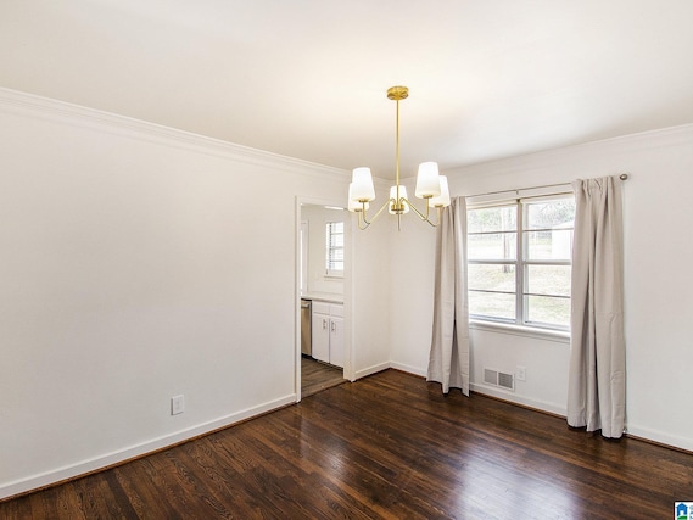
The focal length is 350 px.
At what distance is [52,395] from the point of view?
2217 millimetres

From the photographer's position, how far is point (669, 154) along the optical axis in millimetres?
2922

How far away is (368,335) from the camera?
14.6ft

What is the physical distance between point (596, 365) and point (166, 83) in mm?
3871

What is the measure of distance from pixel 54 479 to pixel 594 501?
341 centimetres

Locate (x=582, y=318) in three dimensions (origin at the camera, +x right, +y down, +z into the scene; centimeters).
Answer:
(206, 51, 318)

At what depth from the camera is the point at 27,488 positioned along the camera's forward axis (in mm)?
2123

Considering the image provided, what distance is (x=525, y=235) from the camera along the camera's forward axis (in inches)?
147

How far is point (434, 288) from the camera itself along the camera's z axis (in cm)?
423

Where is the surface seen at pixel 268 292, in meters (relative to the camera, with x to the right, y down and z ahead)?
(-0.76, 0.32, 3.40)

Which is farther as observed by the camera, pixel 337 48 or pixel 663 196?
pixel 663 196

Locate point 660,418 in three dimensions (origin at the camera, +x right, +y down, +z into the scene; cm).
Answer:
(251, 127, 295)

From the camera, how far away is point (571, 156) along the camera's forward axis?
10.9ft

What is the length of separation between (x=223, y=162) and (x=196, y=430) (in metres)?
2.29

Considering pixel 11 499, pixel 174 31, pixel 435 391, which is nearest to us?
pixel 174 31

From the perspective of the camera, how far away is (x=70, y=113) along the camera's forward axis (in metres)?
2.26

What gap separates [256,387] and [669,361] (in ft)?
11.3

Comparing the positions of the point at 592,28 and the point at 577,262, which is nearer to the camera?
the point at 592,28

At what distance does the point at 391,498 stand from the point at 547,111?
274 centimetres

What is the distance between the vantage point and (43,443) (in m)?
2.18

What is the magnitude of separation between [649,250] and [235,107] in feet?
11.2

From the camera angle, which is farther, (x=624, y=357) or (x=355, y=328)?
(x=355, y=328)

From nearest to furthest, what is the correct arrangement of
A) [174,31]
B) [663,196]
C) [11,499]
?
1. [174,31]
2. [11,499]
3. [663,196]
